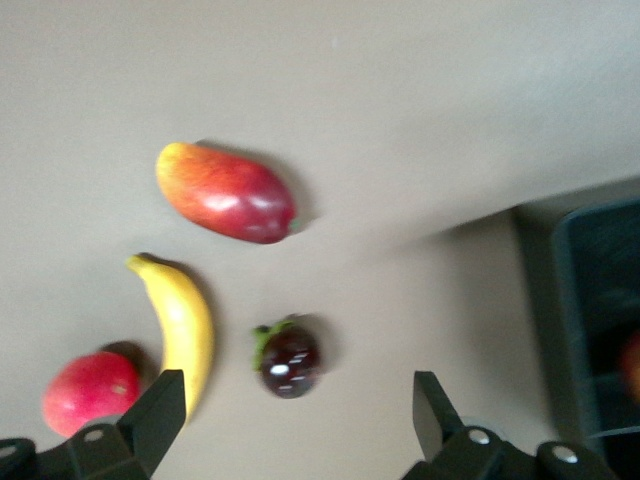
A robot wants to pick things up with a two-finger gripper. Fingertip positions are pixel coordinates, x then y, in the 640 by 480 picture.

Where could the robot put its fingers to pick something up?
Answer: [[218, 240], [243, 142]]

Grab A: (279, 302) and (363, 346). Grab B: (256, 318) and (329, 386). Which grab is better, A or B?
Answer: B

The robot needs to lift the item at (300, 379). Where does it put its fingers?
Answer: [[249, 333], [333, 371]]

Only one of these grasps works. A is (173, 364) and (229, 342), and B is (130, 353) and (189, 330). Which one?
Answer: A

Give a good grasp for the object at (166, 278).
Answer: [[160, 329], [222, 305]]

